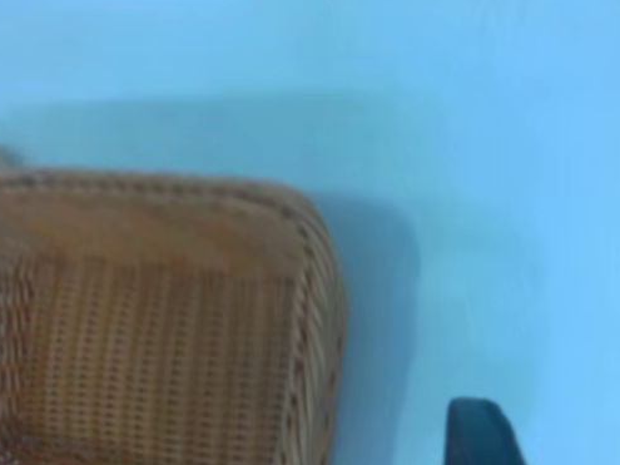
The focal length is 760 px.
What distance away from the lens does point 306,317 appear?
1.065ft

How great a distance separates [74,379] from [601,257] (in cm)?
32.0

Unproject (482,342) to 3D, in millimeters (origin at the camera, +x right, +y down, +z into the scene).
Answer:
(85, 54, 374)

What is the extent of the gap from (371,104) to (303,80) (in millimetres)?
46

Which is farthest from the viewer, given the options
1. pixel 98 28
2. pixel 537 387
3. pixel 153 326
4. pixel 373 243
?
pixel 98 28

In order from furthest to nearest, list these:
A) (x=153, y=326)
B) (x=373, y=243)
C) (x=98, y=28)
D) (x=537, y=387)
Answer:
(x=98, y=28) > (x=153, y=326) > (x=373, y=243) > (x=537, y=387)

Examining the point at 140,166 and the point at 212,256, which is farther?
the point at 140,166

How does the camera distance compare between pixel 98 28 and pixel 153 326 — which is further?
pixel 98 28

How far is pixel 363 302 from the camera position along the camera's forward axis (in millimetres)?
407

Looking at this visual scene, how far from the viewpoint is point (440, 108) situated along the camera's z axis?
1.296 feet

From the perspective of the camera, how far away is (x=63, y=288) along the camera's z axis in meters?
0.496

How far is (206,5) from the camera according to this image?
47.7 centimetres

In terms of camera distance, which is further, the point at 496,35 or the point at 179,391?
the point at 179,391

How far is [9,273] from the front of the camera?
19.68 inches

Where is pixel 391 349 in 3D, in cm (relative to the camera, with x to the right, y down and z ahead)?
(4.3, 6.1, 39.7)

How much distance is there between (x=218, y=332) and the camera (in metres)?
0.436

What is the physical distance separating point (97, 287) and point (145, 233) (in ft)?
0.258

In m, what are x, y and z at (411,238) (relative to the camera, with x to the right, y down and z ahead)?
(0.053, 0.003, 0.397)

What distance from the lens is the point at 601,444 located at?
1.129 feet

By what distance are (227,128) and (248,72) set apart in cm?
3.5

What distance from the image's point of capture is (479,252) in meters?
0.379

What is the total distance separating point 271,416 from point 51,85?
0.290 metres

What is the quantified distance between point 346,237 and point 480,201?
75mm
